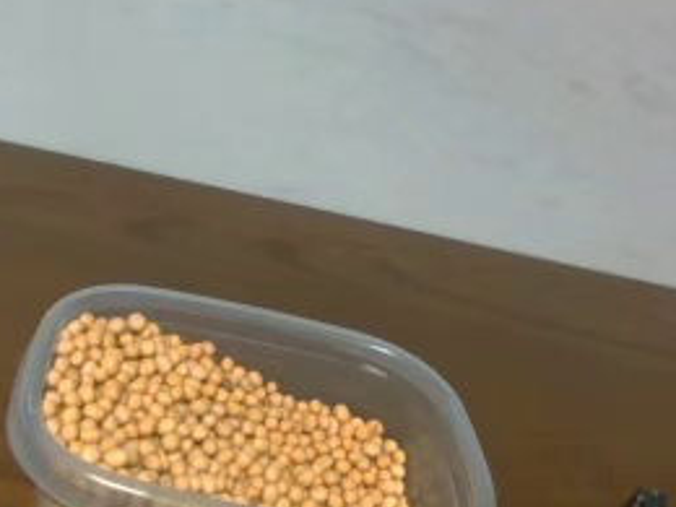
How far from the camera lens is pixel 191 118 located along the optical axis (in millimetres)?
596

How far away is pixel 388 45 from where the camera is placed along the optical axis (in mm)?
599

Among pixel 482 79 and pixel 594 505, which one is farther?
pixel 482 79

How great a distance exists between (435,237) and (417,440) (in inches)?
13.55

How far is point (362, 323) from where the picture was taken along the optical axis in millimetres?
505

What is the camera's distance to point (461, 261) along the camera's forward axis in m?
0.64

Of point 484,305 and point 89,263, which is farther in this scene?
point 484,305

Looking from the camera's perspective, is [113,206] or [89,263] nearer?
[89,263]

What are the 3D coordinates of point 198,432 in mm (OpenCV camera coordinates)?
(-47, 61, 281)

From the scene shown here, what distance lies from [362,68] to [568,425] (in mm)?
272

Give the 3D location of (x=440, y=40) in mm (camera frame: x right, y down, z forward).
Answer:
(66, -143, 605)

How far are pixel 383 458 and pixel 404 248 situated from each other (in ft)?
1.03

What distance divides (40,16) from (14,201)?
0.432 feet

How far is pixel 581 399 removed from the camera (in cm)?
51.2

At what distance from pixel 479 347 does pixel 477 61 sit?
20.7 centimetres

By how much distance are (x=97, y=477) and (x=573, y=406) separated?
339 mm

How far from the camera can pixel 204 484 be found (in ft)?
0.86

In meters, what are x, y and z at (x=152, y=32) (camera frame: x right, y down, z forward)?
(-0.125, -0.149, 0.565)

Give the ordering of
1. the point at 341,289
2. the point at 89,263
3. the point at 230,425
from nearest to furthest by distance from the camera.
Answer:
the point at 230,425 < the point at 89,263 < the point at 341,289

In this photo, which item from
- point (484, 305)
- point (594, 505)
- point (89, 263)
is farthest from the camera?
point (484, 305)

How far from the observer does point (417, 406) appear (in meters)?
0.33

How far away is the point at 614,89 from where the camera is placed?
0.64 meters

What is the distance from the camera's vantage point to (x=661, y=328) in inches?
25.07
